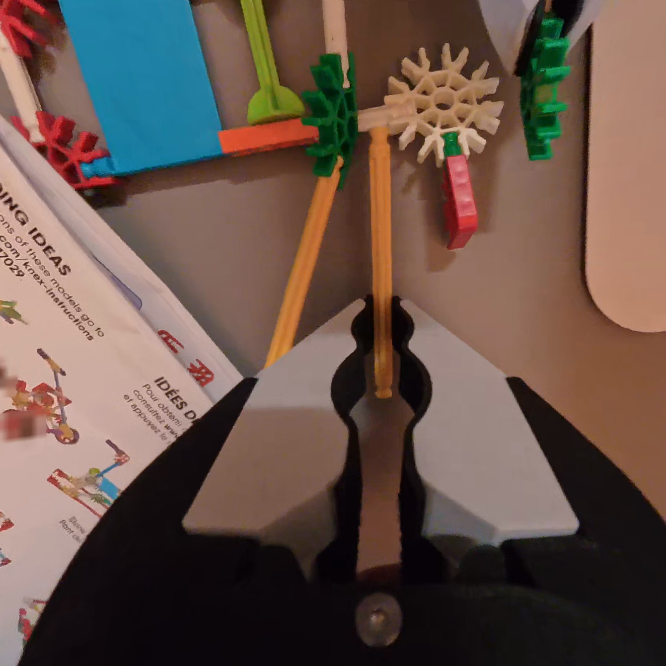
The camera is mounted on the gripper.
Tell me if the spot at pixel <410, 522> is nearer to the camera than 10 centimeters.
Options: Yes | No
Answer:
No
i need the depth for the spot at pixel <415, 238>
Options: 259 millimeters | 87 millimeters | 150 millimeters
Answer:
150 millimeters
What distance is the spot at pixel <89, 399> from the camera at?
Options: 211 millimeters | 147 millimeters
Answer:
147 millimeters
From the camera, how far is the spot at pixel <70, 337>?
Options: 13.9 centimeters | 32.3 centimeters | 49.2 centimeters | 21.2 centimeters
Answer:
13.9 centimeters
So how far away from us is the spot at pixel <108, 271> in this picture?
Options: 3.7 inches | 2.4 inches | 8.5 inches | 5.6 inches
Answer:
5.6 inches
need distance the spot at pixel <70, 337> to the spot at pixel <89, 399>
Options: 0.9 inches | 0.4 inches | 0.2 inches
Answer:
0.9 inches
